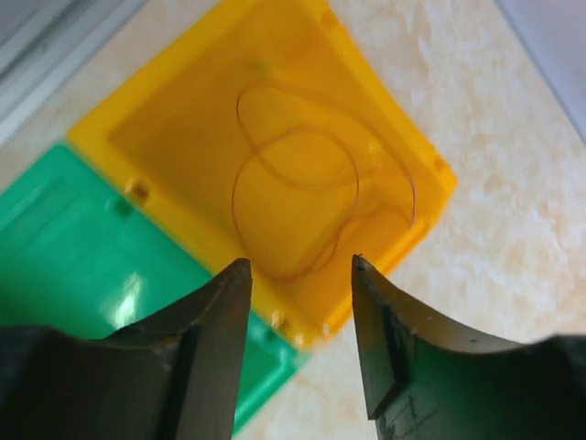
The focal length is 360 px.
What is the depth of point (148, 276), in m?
0.225
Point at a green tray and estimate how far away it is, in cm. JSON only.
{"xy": [88, 268], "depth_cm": 21.5}
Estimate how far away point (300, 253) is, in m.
0.251
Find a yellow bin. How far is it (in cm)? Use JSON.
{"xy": [257, 139], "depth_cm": 23.1}
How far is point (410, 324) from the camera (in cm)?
8.0
